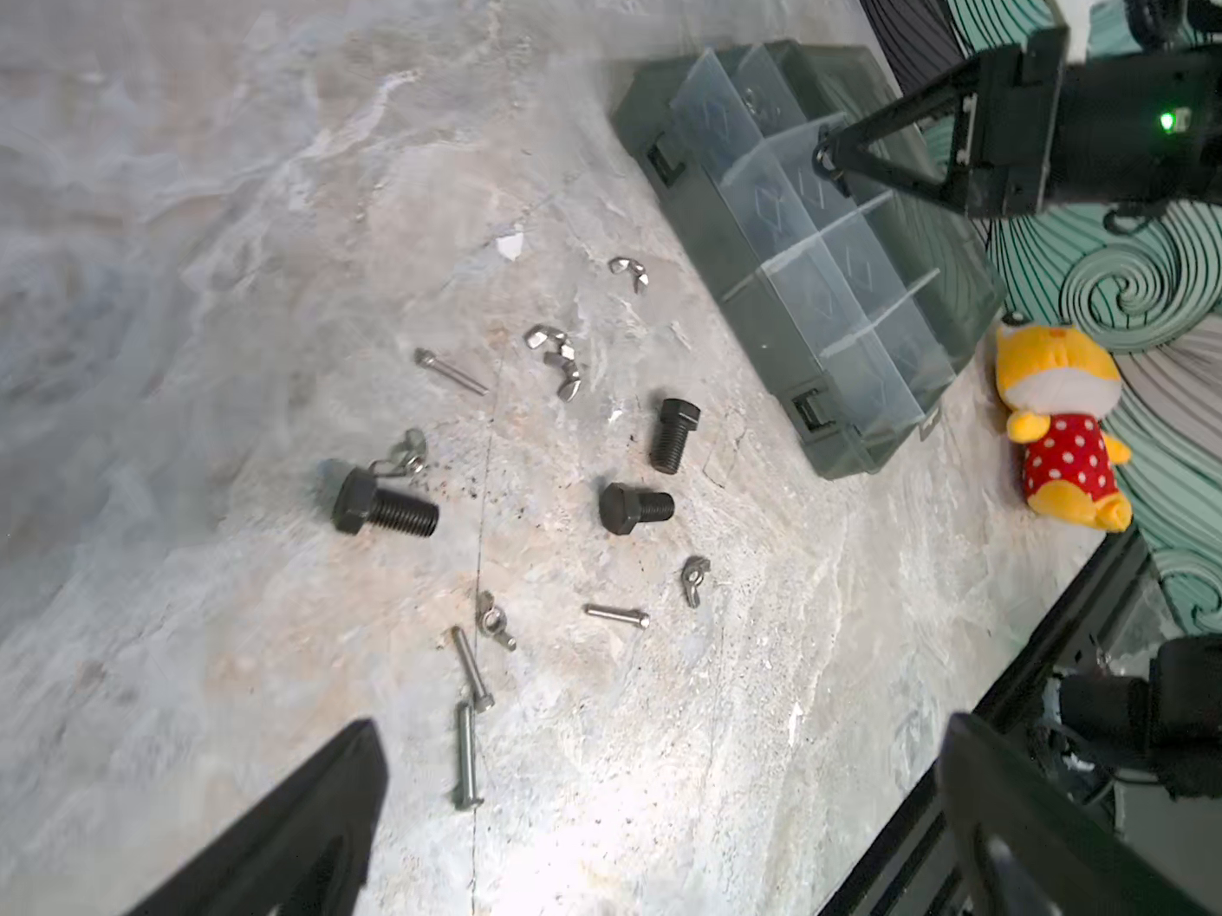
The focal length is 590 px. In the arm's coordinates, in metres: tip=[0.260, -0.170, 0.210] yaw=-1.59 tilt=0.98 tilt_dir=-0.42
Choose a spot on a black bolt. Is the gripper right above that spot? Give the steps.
Black bolt: pixel (391, 509)
Where the gripper would land: (431, 696)
Offset right in the picture ≈ -0.029 m
Offset up in the picture ≈ 0.070 m
Picture right, in the arm's axes = (cos(yaw), sin(yaw)) = (cos(-1.59), sin(-1.59)) = (-0.019, -1.000)
Picture up, in the arm's axes = (-sin(yaw), cos(yaw)) = (1.000, -0.019)
Move = offset right × picture right + offset up × picture up = -0.029 × (-0.019, -1.000) + 0.070 × (1.000, -0.019) = (0.071, 0.028) m
Goal = tip + move = (0.260, -0.170) + (0.071, 0.028) = (0.331, -0.142) m
Length of the move = √(0.071² + 0.028²) = 0.076 m
Lined up (within 0.02 m)? 0.076 ≥ 0.02, so no
